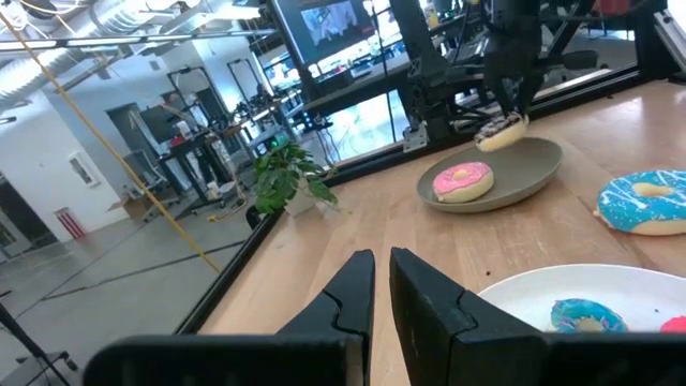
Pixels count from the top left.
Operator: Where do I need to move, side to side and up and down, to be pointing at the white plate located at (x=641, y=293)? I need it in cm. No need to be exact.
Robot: Right 20 centimeters and down 9 centimeters.
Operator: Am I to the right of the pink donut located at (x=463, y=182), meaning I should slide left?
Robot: No.
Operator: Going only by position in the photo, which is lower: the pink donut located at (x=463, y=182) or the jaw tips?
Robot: The jaw tips.
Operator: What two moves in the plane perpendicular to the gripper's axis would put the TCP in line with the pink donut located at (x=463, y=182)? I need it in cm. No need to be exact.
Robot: Right 15 centimeters and down 8 centimeters.
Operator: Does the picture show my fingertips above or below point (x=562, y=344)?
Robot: Above.
